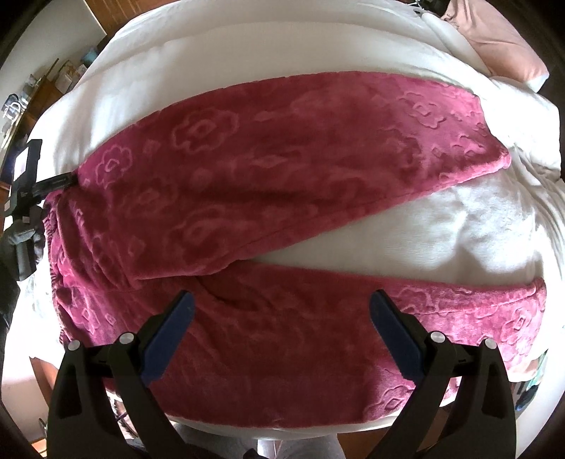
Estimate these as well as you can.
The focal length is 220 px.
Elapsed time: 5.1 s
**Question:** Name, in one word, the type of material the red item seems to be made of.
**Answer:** Fabric

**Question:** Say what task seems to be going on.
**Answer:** Spreading or folding a blanket

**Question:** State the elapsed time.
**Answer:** 5.1 s

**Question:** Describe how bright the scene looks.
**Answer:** Bright and well lit

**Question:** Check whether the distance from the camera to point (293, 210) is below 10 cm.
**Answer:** No.

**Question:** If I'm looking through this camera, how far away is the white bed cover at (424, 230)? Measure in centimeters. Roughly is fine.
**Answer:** 23 cm.

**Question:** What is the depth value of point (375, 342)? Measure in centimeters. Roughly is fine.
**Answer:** 22 cm.

